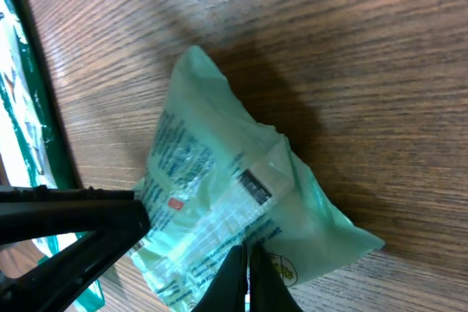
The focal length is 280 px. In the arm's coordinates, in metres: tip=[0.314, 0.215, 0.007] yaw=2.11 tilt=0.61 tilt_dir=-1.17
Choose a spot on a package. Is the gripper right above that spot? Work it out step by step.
Package: pixel (229, 191)
Spot straight below the gripper: (277, 229)
Offset right in the image ≈ -0.005 m
Offset up in the image ≈ 0.025 m
Image right, in the arm's axes = (cos(yaw), sin(yaw)) = (cos(2.11), sin(2.11)) = (-0.513, 0.858)
Image up, in the arm's axes = (-sin(yaw), cos(yaw)) = (-0.858, -0.513)
Move = offset right × image right + offset up × image up = -0.005 × (-0.513, 0.858) + 0.025 × (-0.858, -0.513) = (-0.019, -0.017) m
New position = tip + move = (0.314, 0.215) + (-0.019, -0.017) = (0.295, 0.198) m
Distance to move = √((-0.019)² + (-0.017)²) = 0.025 m
Lined up (within 0.02 m)? 0.025 ≥ 0.02, so no
